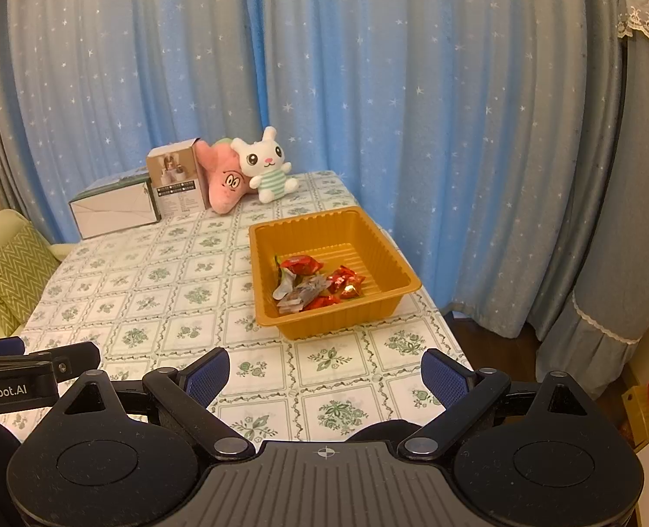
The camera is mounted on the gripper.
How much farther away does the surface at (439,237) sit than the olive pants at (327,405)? I don't see any olive pants in this image.
Locate an orange tray and estimate the distance from the camera (m). (396,259), 0.471 m
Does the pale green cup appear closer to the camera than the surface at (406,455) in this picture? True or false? This image doesn't seem to have a pale green cup in it.
Nearer to camera: the surface at (242,416), or the snacks at (316,285)? The surface at (242,416).
